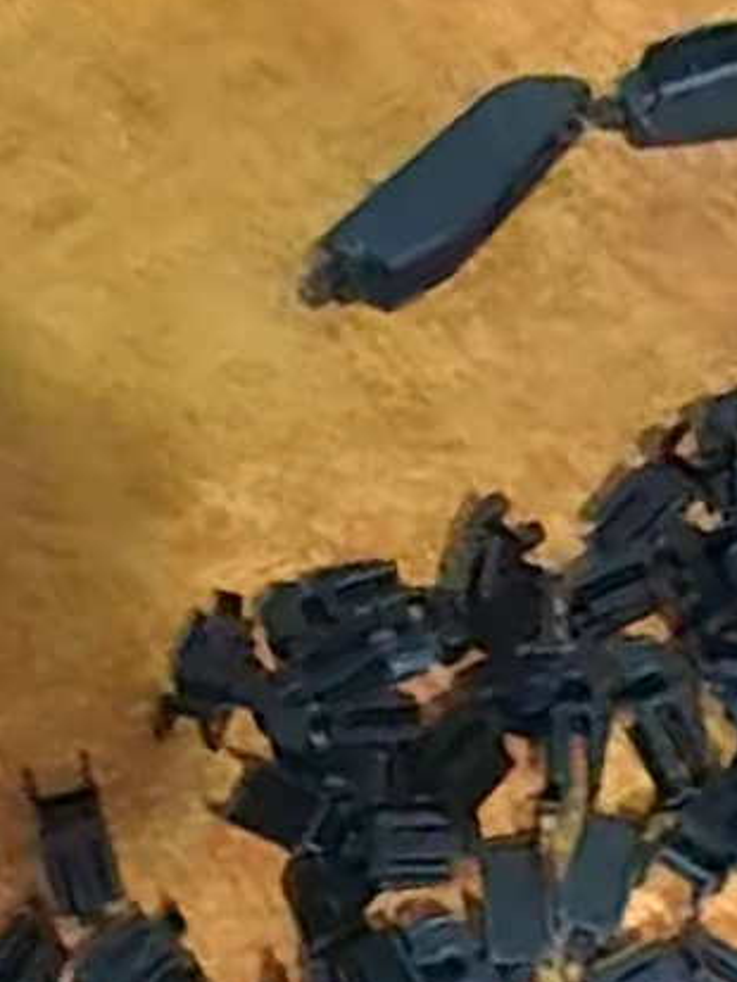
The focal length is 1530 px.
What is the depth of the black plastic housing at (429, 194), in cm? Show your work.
Edge pixels: (329, 307), (573, 78)
Physical size ~ 7.0 cm
Size in the image = sqrt((573 - 329)**2 + (307 - 78)**2) = 335 px
Distance from the camera = focal length * physical size / size in the image = 1530 * 7.0 / 335 = 32.0 cm
